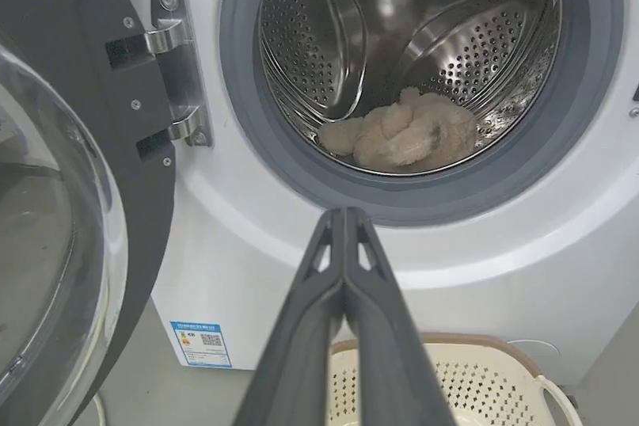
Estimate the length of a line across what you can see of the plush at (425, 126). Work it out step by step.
Physical size ≈ 18.1 cm
Edge pixels: (354, 158), (466, 109)
Size in the image = √((466 − 354)² + (158 − 109)²) = 122 px
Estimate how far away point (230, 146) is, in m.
0.38
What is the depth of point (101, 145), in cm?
26.9
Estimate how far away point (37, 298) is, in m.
0.27
